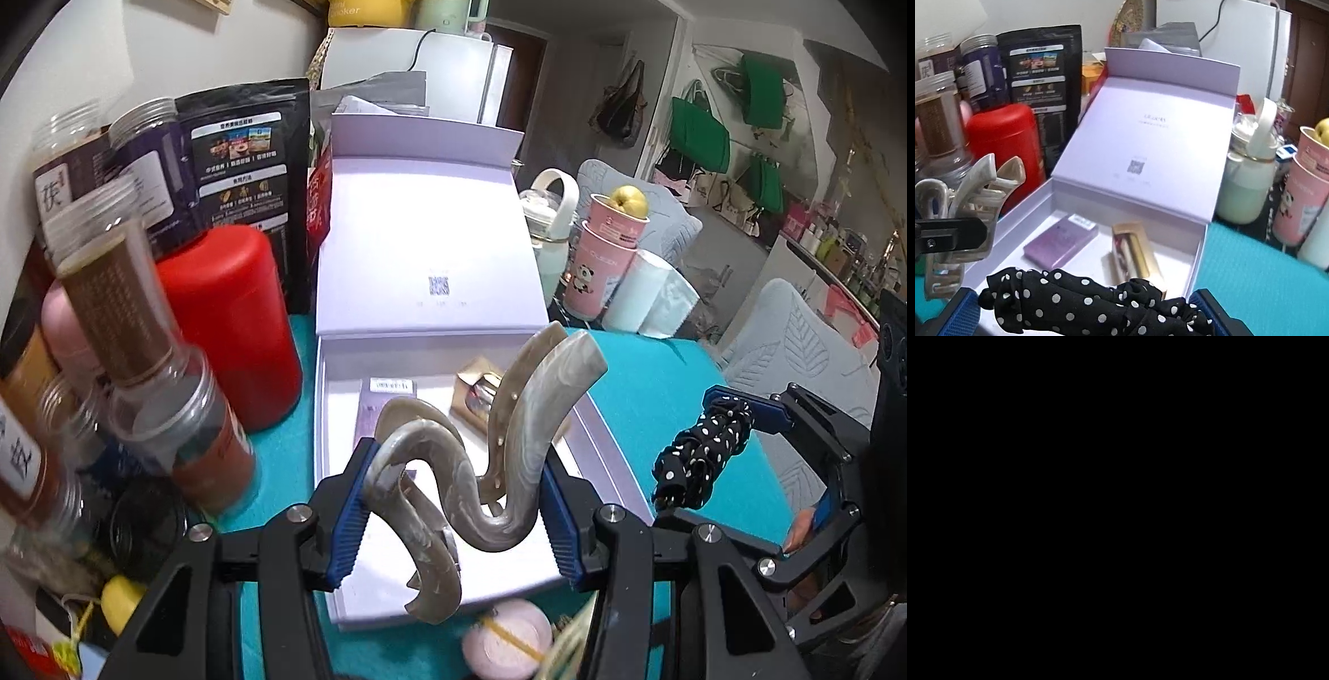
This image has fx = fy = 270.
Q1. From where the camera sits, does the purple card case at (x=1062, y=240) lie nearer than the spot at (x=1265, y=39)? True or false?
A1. true

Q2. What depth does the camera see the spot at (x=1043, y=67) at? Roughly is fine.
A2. 40 cm

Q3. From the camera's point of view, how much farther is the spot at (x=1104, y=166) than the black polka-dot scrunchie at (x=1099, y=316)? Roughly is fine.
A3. 27 cm

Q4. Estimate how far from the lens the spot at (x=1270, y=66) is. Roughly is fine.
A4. 81 cm

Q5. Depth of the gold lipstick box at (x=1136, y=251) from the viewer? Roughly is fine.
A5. 27 cm

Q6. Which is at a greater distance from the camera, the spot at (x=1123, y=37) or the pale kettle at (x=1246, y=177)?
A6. the spot at (x=1123, y=37)

